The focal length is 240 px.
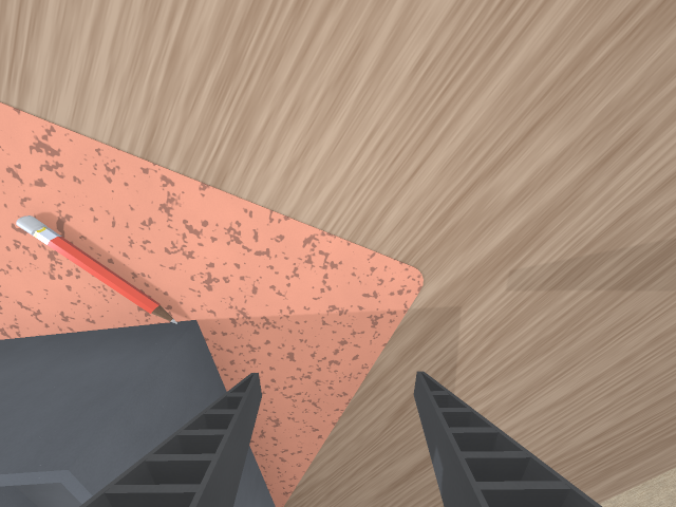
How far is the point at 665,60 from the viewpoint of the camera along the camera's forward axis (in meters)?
0.117

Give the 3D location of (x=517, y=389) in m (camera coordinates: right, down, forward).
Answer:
(0.147, 0.111, 0.201)

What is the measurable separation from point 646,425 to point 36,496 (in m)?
0.609

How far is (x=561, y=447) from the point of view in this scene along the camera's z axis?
23.0 cm

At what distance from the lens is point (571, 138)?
0.426 feet

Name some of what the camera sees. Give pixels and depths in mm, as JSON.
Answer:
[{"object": "pencil", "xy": [91, 265], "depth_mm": 152}]

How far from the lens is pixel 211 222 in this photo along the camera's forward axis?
14.8cm

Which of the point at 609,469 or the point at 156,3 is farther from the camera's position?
the point at 609,469

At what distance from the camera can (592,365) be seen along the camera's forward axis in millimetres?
191

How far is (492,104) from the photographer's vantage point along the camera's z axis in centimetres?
12.4

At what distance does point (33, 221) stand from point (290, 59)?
0.573ft

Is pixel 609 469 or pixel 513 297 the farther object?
pixel 609 469

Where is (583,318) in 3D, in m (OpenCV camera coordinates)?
(0.174, 0.046, 0.174)

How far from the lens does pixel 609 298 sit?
16.7cm

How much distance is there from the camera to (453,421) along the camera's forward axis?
84 millimetres

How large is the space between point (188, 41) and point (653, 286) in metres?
0.310

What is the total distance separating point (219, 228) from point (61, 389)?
0.382ft

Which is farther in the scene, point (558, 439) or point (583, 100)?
point (558, 439)
